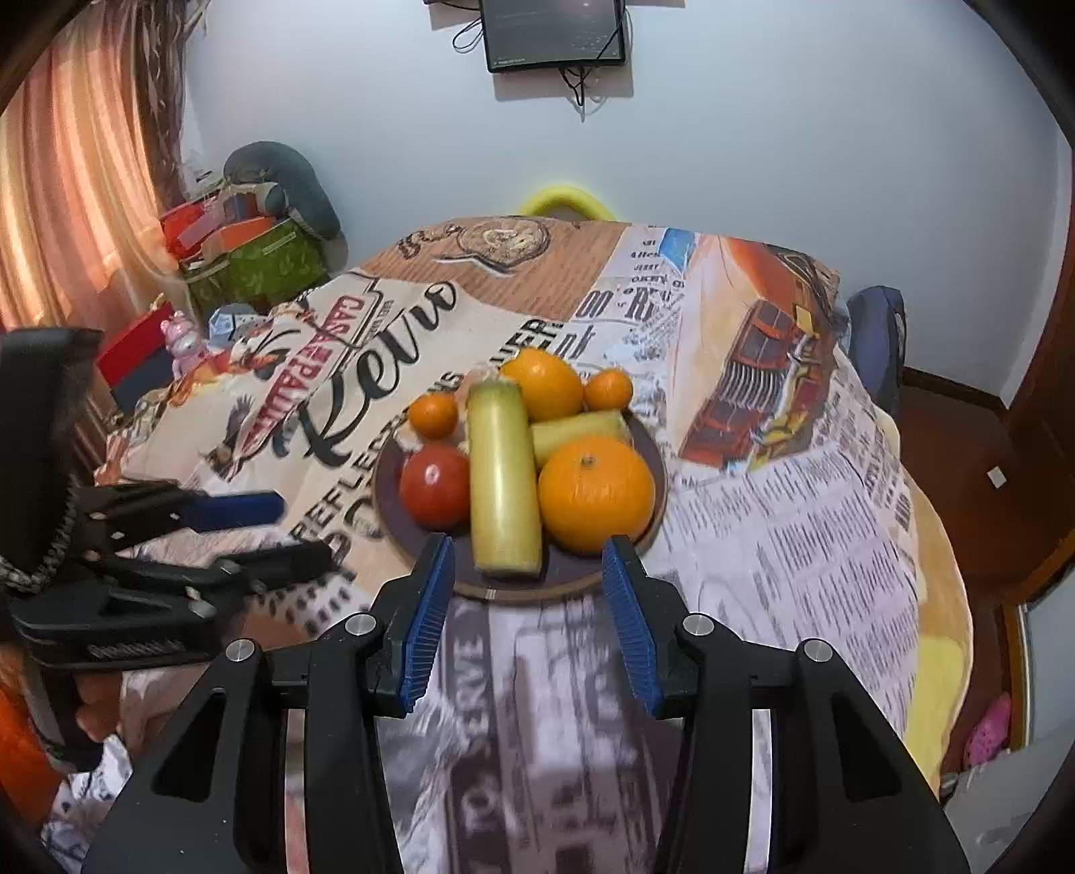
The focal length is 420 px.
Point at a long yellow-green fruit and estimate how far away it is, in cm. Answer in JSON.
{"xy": [505, 517], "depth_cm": 20.8}
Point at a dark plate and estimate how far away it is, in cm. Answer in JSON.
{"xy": [565, 575], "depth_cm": 21.9}
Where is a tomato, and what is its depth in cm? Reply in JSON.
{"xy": [435, 481], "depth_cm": 22.9}
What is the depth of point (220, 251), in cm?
103.7
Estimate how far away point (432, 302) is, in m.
0.44
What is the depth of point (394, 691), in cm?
6.2
